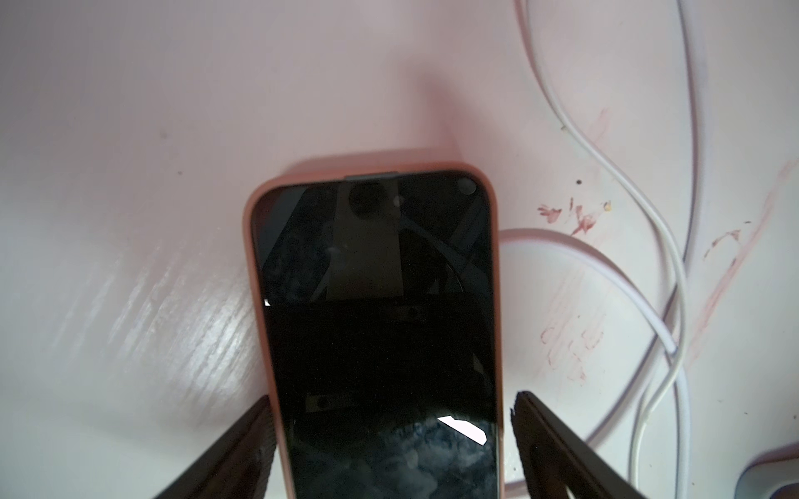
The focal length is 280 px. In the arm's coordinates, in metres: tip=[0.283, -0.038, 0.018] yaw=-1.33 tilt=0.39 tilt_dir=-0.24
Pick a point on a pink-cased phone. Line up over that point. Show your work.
Pink-cased phone: pixel (320, 174)
Where the gripper would land: (397, 406)
Error right in the picture ≈ -0.023 m
Error up in the picture ≈ 0.073 m
Picture right, in the arm's axes = (cos(yaw), sin(yaw)) = (cos(-1.33), sin(-1.33)) = (0.238, -0.971)
Picture up, in the arm's axes = (-sin(yaw), cos(yaw)) = (0.971, 0.238)
Move = error right · picture right + error up · picture up = -0.023 · (0.238, -0.971) + 0.073 · (0.971, 0.238) = (0.065, 0.040) m
Goal = tip + move = (0.283, -0.038) + (0.065, 0.040) = (0.348, 0.002) m
Length of the move = √(0.065² + 0.040²) = 0.076 m
Lined up before moving (within 0.02 m)? 0.076 ≥ 0.02, so no
